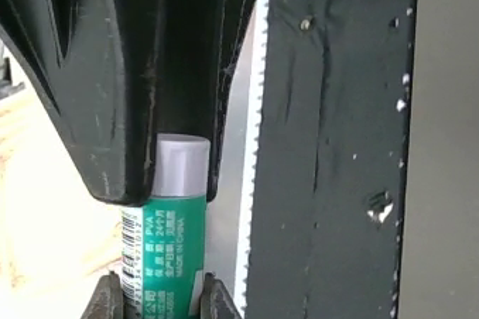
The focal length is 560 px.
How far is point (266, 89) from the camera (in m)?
0.428
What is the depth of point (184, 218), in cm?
11.9
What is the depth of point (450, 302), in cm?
32.2
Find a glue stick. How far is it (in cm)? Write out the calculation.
Pixel: (160, 280)
Opposite edges: (122, 286), (201, 290)
Size in pixels = √((201 − 122)² + (290 − 286)²) = 79 px
True size ≈ 1.8 cm
Depth = focal length × true size / size in pixels = 560 × 1.8 / 79 = 12.8 cm
